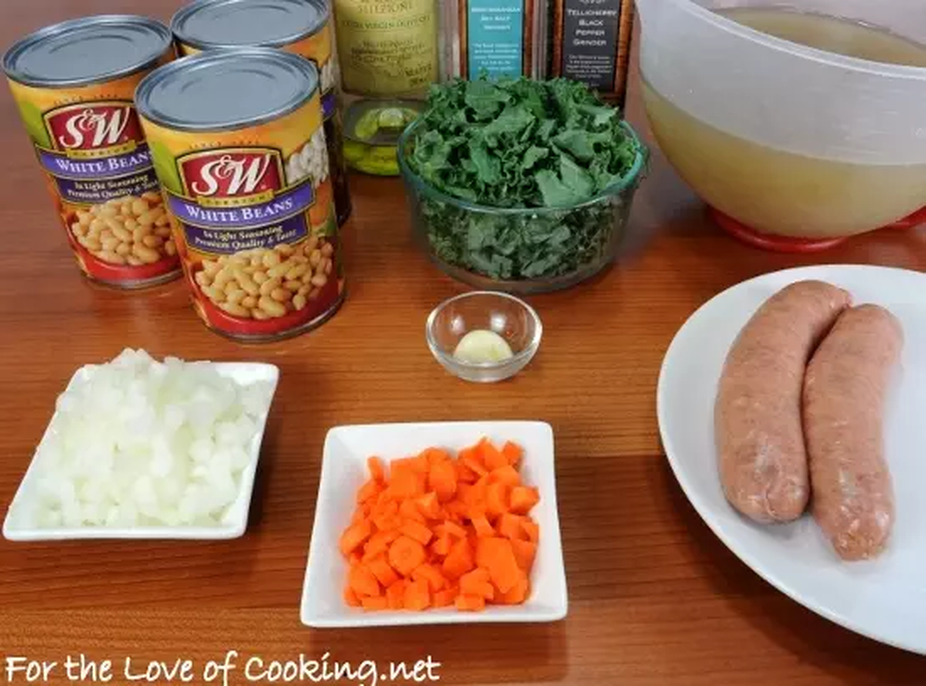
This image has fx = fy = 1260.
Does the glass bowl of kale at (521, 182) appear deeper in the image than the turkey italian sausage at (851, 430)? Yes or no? yes
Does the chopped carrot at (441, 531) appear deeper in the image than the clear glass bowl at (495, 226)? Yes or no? no
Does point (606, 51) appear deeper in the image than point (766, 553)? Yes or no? yes
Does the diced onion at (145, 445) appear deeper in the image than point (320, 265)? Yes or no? no
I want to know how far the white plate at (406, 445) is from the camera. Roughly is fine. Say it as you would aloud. fifty-seven centimetres
